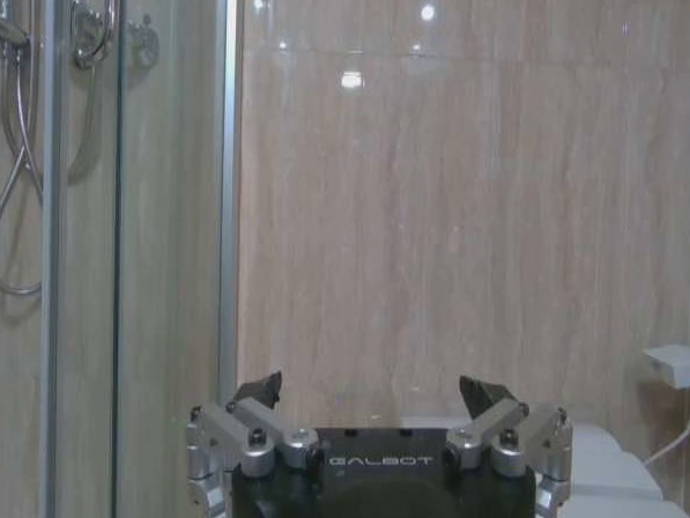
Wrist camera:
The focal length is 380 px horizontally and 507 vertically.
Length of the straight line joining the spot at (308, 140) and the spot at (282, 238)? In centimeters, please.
19.7 centimeters

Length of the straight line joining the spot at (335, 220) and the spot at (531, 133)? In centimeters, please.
52.1 centimeters

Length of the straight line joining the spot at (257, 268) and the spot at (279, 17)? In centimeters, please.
45.4 centimeters

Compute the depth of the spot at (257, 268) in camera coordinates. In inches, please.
37.0 inches

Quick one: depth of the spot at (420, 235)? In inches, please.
36.6 inches

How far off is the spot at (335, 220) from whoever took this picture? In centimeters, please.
94.1 centimeters

